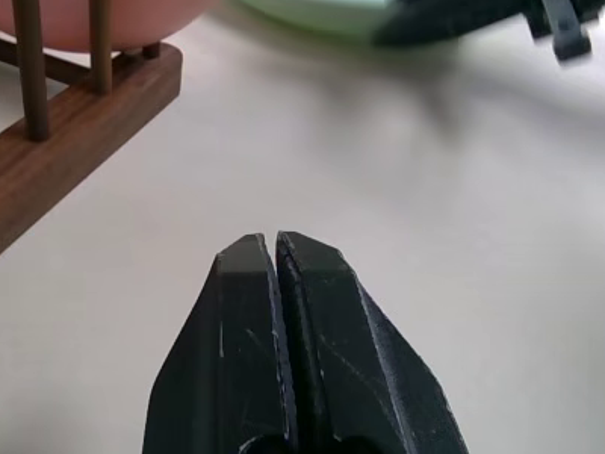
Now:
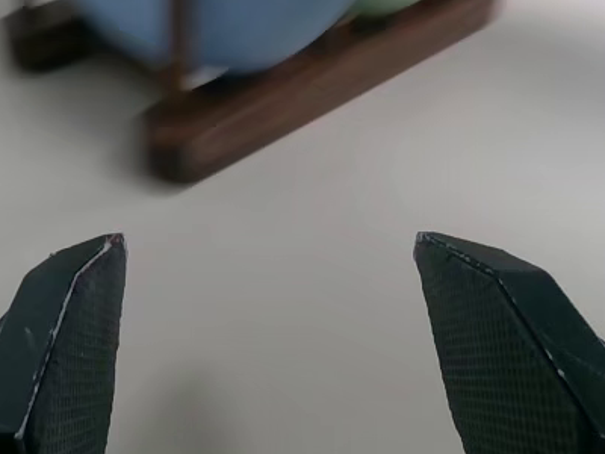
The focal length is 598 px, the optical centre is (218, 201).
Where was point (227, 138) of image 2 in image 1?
out of view
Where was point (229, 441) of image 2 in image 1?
out of view
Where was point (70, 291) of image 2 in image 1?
on the gripper
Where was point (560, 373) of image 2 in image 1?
on the gripper
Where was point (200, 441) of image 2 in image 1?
out of view
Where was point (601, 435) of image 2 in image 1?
on the gripper
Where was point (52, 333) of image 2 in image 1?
on the gripper
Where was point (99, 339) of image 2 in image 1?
on the gripper
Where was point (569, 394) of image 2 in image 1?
on the gripper
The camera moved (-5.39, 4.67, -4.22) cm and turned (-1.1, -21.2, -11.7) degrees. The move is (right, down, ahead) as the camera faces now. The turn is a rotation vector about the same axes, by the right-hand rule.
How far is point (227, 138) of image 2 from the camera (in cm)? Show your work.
Same point in image 1: out of view, so can't triangulate
Depth ≈ 19.2 cm
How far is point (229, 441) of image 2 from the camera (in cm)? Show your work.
Same point in image 1: out of view, so can't triangulate
Depth ≈ 11.7 cm
